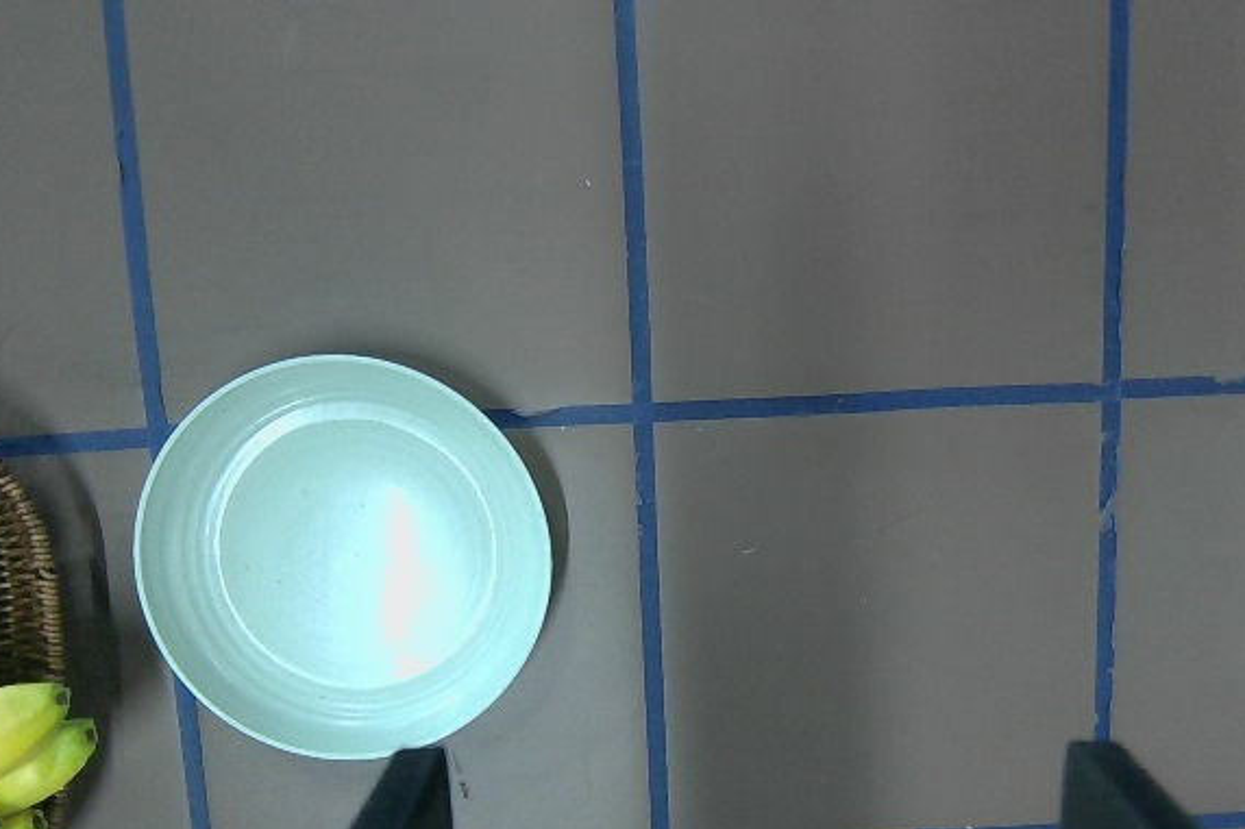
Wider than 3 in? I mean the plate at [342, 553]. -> yes
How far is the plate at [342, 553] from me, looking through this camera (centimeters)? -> 50.5 cm
